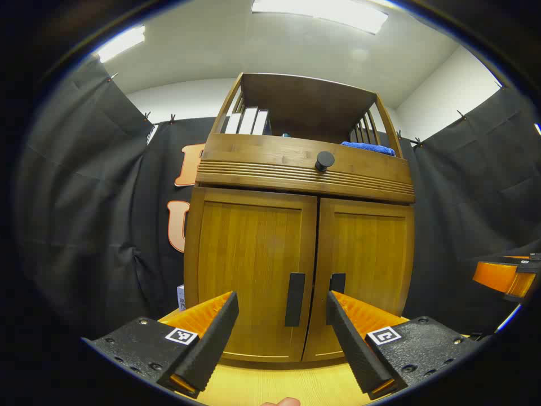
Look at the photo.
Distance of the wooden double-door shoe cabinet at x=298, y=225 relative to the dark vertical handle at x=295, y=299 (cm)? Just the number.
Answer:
17.0
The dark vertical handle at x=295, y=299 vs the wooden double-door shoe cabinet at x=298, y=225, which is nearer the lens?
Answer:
dark vertical handle
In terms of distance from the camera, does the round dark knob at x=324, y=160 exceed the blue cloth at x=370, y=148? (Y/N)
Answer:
N
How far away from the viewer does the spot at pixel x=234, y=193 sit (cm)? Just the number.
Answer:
36.8
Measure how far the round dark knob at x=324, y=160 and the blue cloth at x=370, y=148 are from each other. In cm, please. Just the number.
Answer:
19.6
